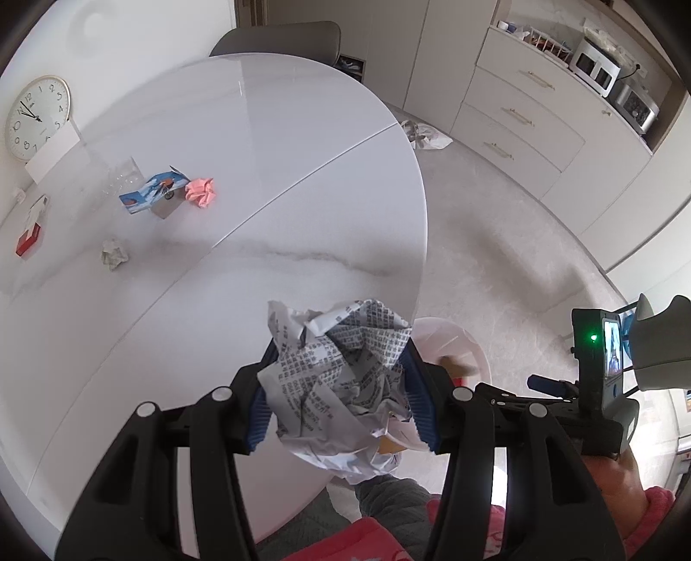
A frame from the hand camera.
[request] Report the point-to-point distance between the spot at pixel <445, 96> and the spot at pixel <467, 180>. Use mm. Digits only.
[reply] 617
[request] What's the distance from my viewpoint to the spot at pixel <467, 180> in mm? Digits only.
[reply] 1423
[request] how far away is the spot at pixel <359, 108> from the camera in this shot
Use mm. Digits only.
[reply] 402
